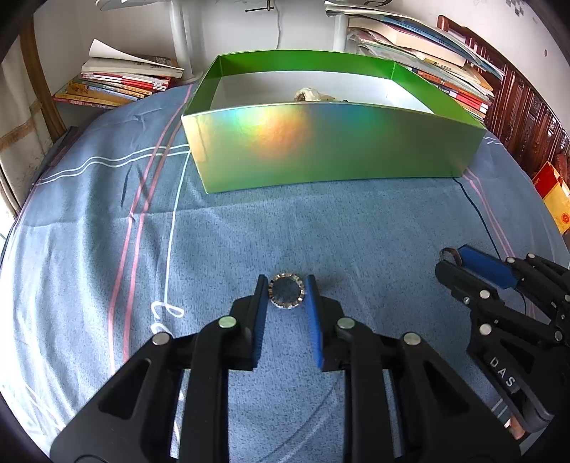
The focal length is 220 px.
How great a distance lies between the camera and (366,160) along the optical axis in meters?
0.162

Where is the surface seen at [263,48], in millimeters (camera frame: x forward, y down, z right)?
(399, -429, -51)

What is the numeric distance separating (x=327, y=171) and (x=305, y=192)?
0.081 feet

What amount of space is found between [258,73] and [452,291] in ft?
1.082

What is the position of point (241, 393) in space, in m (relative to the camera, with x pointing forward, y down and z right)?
(0.093, 0.091, -0.024)

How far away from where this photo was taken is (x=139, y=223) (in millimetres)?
155

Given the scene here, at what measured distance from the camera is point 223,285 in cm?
13.0

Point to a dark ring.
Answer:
(449,255)

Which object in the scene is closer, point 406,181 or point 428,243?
point 428,243

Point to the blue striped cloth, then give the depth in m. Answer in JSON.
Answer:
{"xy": [106, 221], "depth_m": 0.155}

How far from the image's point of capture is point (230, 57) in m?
0.224

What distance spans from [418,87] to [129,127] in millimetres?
436

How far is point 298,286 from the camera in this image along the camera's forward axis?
13.0 centimetres

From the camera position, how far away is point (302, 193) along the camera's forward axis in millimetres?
172

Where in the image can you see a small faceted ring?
[286,292]

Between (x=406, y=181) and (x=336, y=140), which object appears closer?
(x=336, y=140)

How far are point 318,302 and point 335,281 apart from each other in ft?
0.145

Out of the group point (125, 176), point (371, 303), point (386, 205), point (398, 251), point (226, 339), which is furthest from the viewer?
point (125, 176)

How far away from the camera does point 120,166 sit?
20.1 centimetres

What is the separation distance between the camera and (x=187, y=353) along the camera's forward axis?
0.206 ft
